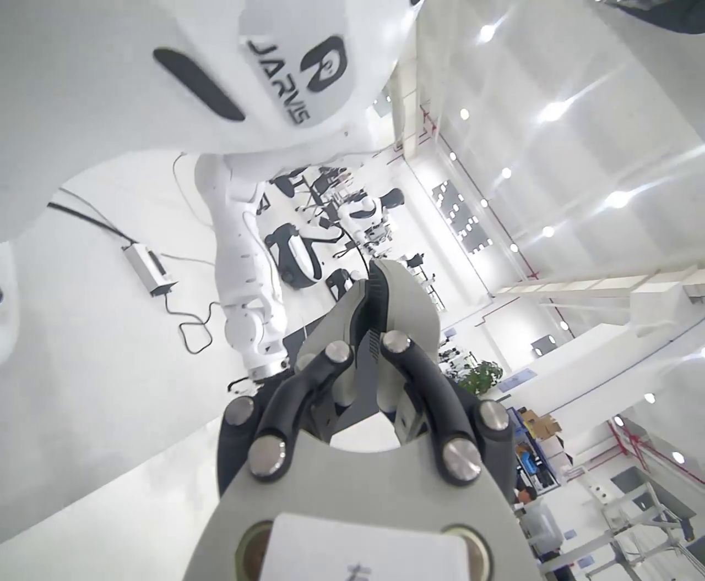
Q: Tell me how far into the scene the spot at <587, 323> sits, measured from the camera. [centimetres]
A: It's roughly 545 cm from the lens.
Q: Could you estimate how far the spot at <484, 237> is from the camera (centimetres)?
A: Roughly 730 cm.
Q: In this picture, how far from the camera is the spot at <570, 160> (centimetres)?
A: It's roughly 394 cm from the lens.
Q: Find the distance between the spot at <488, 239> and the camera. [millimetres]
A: Roughly 7266 mm from the viewpoint.
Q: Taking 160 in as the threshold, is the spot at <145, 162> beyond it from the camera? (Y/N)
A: N
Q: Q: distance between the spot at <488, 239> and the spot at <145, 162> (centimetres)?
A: Looks like 747 cm.
